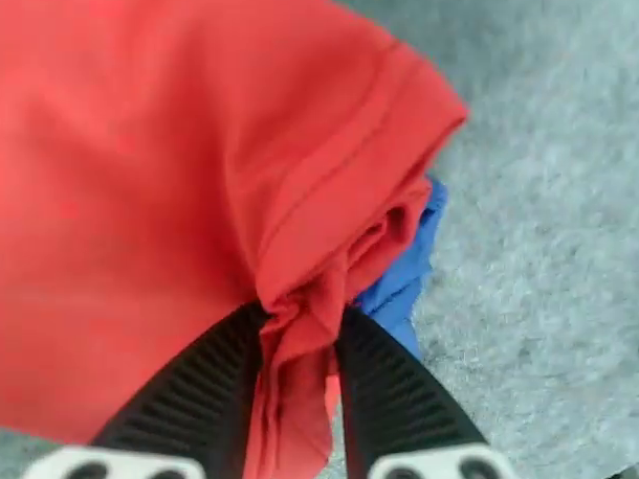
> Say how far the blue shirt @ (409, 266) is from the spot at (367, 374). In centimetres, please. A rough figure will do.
Straight line: 5 centimetres.
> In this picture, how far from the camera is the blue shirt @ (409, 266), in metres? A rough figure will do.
About 0.14 metres from the camera.
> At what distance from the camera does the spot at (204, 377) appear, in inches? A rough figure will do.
Somewhere near 4 inches.
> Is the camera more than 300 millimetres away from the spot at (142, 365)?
Nope.
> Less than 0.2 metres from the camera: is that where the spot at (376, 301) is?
Yep.
